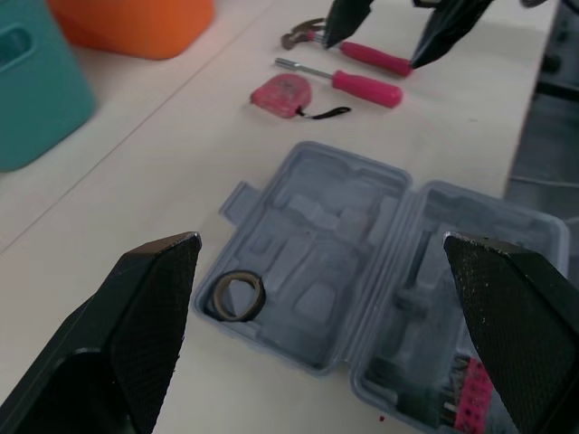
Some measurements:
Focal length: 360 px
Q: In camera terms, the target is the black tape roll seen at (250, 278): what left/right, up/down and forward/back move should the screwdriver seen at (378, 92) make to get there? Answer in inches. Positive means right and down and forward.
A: (-5, 7, -5)
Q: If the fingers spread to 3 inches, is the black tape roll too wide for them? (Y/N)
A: N
